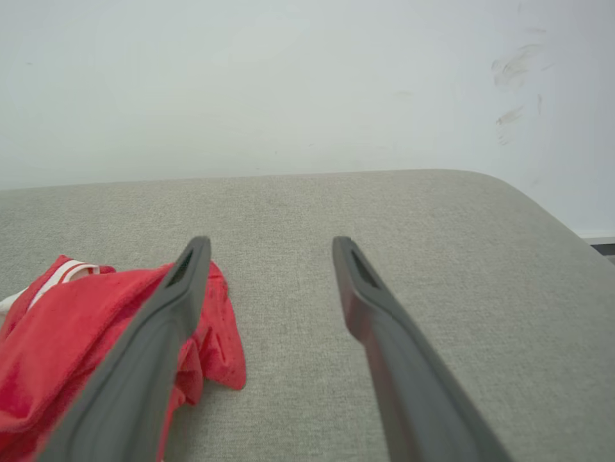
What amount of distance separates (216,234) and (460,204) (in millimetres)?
292

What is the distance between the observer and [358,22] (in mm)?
507

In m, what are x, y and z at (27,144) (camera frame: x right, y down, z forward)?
(-0.549, -0.170, 0.542)

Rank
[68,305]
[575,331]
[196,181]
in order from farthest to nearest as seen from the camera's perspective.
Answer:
[196,181]
[575,331]
[68,305]

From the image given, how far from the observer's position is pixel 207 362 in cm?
18.3

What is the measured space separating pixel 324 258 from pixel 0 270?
31.6 centimetres

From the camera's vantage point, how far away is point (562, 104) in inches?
24.57

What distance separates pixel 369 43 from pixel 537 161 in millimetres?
431

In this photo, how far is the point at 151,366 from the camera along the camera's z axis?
63 millimetres

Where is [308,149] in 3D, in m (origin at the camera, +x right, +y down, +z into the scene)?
(0.001, -0.159, 0.613)

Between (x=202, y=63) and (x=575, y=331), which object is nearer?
(x=575, y=331)

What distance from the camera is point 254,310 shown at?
0.248 metres

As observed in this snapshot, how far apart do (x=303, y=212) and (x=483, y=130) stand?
46.4cm

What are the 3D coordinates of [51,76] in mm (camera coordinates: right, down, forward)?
(-445, -272, 484)

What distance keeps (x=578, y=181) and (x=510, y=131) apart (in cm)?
22.3

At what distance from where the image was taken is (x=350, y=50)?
1.729 feet

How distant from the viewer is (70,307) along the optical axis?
13.8 cm

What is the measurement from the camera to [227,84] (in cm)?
52.9

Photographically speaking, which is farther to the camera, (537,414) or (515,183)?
(515,183)

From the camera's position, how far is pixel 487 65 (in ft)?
1.869

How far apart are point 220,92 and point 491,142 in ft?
1.730

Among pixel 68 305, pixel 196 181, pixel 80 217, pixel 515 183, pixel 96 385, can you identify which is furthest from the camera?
pixel 515 183

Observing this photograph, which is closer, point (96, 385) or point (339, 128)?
point (96, 385)
